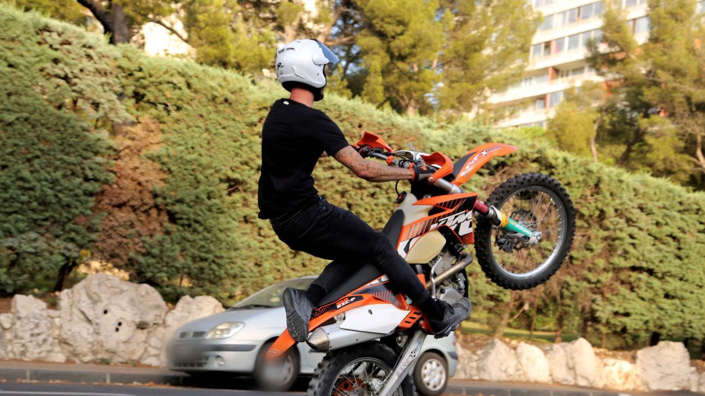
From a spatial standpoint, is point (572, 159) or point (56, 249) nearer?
point (56, 249)

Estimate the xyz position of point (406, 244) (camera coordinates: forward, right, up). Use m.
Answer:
(4.80, 0.33, -0.29)

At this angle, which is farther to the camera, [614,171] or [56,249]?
[614,171]

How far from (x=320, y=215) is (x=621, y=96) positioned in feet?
108

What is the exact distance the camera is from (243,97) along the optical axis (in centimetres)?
1290

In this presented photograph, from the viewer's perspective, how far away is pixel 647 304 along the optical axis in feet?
53.8

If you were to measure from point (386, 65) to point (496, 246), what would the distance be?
1800 centimetres

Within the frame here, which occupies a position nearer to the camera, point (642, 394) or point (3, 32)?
point (3, 32)

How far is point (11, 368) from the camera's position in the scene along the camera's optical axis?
31.1ft

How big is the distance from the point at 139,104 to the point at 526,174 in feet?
26.6

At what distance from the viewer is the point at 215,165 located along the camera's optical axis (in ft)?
40.9

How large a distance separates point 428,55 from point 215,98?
36.1 feet

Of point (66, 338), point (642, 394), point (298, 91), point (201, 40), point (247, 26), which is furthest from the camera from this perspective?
point (247, 26)

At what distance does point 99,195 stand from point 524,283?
7.94m

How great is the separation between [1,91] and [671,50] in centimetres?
2687

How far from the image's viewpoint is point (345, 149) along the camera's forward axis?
4362 millimetres

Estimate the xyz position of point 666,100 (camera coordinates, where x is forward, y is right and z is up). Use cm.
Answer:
(3017, 1198, 373)

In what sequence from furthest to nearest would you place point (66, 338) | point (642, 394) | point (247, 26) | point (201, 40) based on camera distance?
point (247, 26), point (201, 40), point (642, 394), point (66, 338)

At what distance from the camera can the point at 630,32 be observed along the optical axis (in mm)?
34676

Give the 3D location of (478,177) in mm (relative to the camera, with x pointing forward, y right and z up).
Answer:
(14870, 2383, 388)

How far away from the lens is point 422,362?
11.1 m

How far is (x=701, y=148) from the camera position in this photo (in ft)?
97.0

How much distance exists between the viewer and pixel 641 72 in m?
32.7
